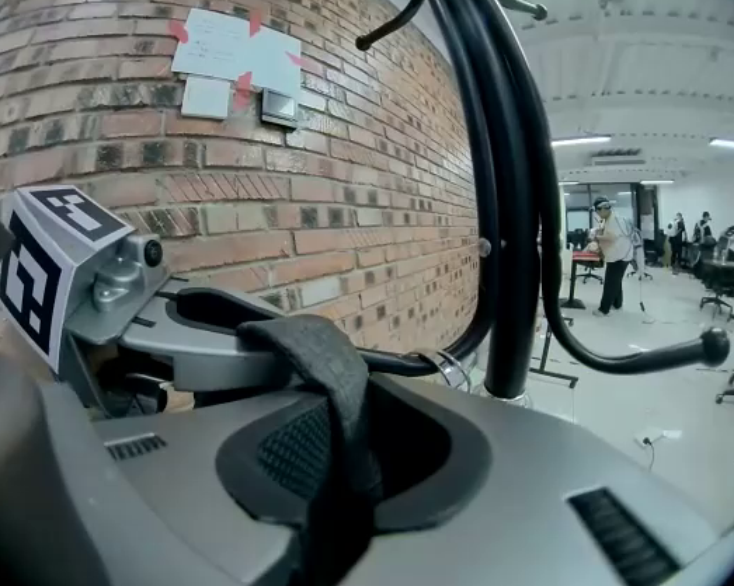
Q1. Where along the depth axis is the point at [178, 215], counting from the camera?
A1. Approx. 26.7 cm

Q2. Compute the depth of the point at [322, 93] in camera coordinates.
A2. Approx. 40.9 cm

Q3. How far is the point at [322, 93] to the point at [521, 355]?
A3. Approx. 67.1 cm

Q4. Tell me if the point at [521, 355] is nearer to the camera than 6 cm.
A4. No

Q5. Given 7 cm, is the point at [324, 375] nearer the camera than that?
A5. No

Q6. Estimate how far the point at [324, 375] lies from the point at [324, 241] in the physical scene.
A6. Approx. 44.1 cm

